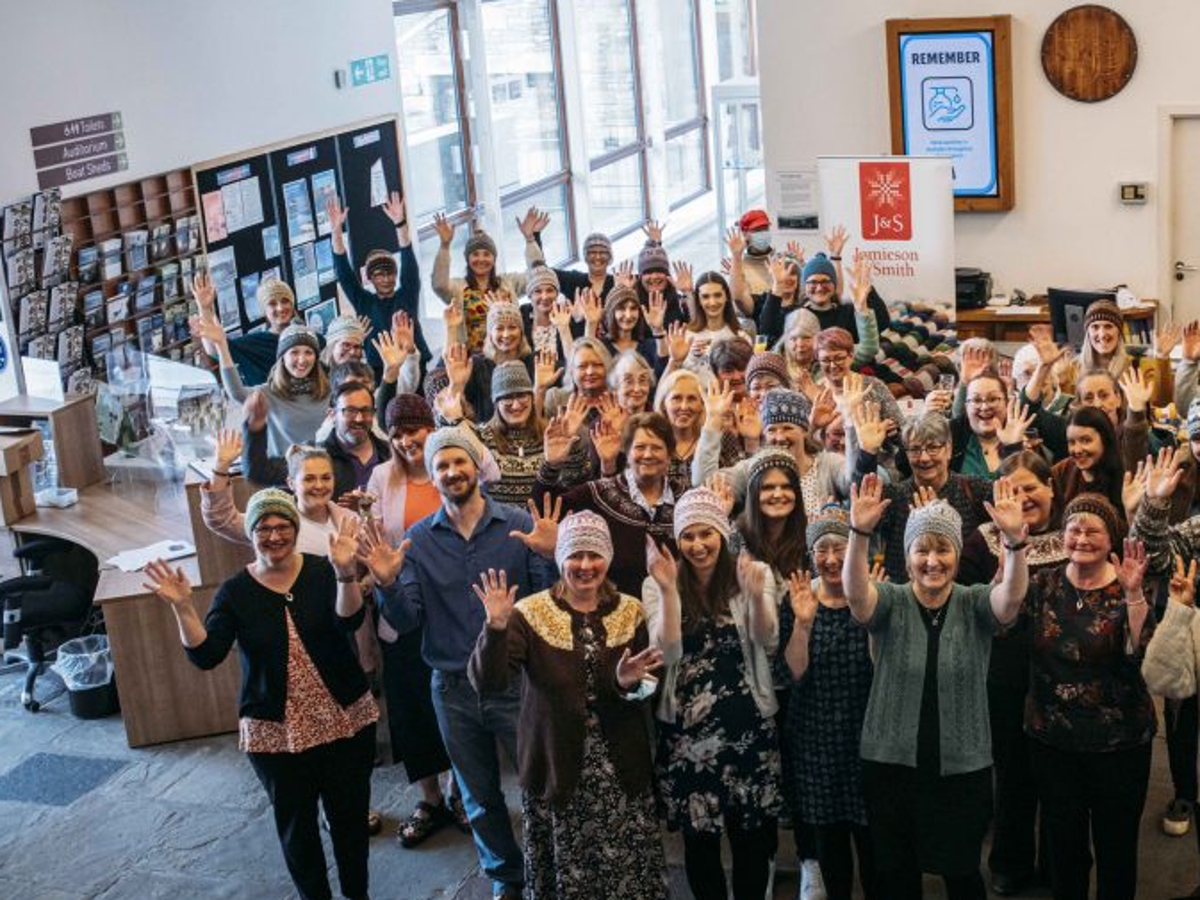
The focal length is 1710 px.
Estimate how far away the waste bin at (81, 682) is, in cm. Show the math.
Opposite edges: (88, 634), (88, 720)
True size ≈ 37.1 cm
Apparent size = 720 − 634 = 86 px
Distance from the camera = focal length × true size ÷ apparent size = 1710 × 37.1 ÷ 86 = 737.7 cm
